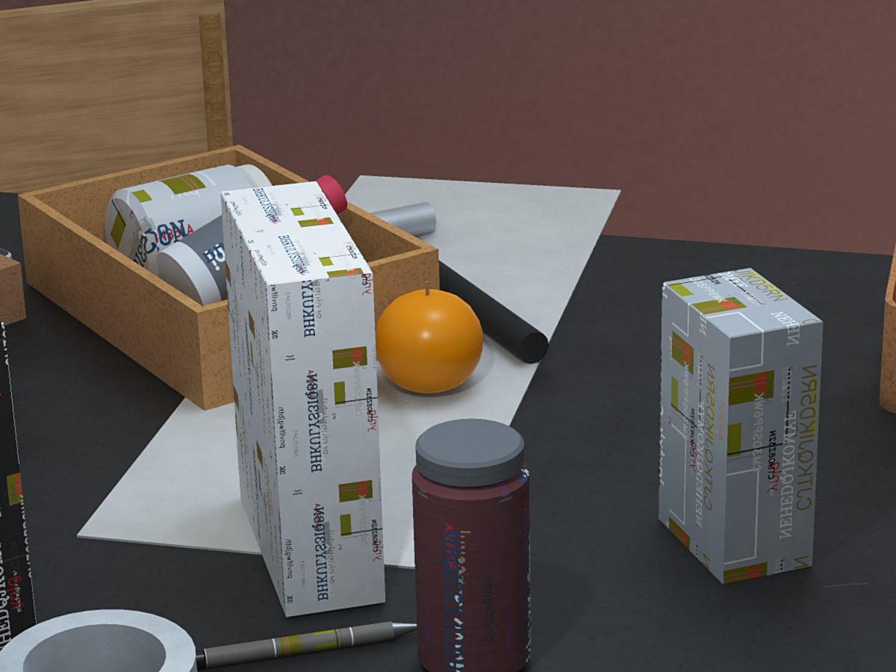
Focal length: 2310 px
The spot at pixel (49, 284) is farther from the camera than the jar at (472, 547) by 0.57m.
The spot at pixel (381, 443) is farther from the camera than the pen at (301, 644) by 0.25m.
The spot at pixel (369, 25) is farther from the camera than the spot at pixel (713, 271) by 4.03m.
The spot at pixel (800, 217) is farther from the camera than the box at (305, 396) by 3.23m.
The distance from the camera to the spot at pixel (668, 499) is 1.45m.
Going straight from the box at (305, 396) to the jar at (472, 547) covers 0.14m.
